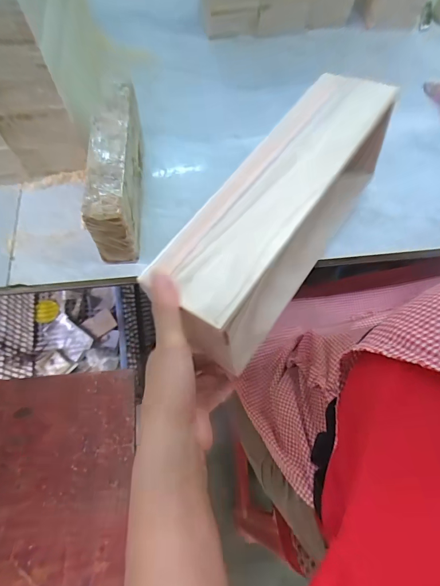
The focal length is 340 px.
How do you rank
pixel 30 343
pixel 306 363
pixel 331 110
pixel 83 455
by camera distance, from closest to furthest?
pixel 331 110, pixel 306 363, pixel 83 455, pixel 30 343

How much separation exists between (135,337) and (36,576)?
0.62 metres

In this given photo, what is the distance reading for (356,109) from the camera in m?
0.36

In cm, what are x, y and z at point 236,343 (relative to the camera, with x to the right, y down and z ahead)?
(1.8, 5.4, 37.2)

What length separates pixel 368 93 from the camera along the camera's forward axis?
369mm

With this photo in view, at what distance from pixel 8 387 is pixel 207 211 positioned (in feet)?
1.67

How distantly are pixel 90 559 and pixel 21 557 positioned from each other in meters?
0.10

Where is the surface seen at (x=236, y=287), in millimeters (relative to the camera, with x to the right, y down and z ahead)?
(13, -4, 278)

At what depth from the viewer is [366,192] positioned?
473 millimetres

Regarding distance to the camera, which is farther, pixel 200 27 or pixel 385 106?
pixel 200 27

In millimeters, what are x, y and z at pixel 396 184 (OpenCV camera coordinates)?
(252, -155, 489)

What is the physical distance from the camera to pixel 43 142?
1.447ft

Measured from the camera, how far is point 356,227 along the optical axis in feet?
1.50

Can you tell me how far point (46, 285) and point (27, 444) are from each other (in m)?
0.30

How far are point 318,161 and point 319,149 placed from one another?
0.059 ft

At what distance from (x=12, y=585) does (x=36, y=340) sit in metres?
0.71

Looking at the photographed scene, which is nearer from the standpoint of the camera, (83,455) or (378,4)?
(83,455)

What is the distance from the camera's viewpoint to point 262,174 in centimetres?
34.0

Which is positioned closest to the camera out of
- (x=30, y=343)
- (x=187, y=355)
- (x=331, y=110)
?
(x=187, y=355)

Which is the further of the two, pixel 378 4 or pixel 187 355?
pixel 378 4

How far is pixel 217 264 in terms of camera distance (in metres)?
0.29

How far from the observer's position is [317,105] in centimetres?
37.2

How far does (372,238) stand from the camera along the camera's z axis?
18.06 inches
